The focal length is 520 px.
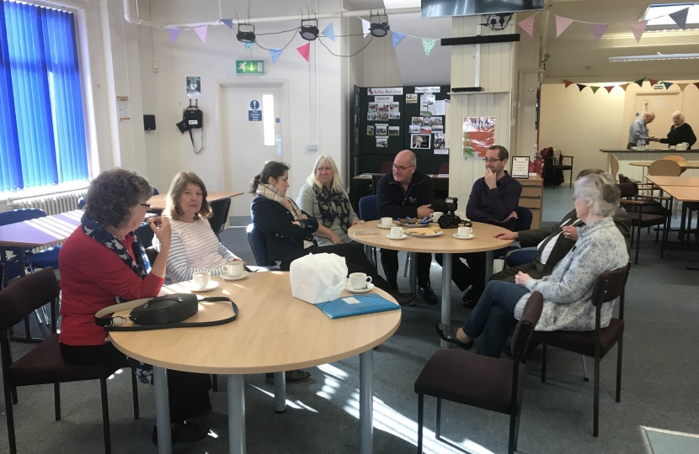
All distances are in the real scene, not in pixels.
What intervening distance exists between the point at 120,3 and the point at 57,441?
5.90 metres

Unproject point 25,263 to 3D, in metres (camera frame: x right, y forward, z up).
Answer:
(-2.55, 4.12, -0.29)

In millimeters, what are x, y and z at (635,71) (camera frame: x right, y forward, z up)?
(6758, 12352, 3673)

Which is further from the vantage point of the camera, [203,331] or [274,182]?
[274,182]

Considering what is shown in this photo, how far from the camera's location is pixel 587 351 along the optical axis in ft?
7.92

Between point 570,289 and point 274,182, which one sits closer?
point 570,289

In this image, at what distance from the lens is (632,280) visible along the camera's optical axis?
4.91 metres

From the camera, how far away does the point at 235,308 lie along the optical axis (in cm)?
203

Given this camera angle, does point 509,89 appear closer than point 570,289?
No

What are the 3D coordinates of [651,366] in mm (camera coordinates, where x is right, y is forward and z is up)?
(1812, 3137, -842)

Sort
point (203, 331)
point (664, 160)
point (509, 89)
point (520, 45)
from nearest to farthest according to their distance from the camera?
point (203, 331), point (509, 89), point (664, 160), point (520, 45)

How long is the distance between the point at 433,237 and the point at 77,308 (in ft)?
6.96

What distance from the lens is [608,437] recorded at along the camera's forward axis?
95.0 inches

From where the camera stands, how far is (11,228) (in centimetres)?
394

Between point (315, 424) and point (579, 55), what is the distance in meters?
12.4

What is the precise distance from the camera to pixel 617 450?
2.31 meters

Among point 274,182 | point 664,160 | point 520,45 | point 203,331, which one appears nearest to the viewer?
point 203,331

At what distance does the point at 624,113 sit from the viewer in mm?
13477

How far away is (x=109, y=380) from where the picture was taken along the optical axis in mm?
3002

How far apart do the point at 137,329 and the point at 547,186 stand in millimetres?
12726

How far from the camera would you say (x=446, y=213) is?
12.5 feet

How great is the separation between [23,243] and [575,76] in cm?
1275

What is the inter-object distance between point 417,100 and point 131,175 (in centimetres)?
639
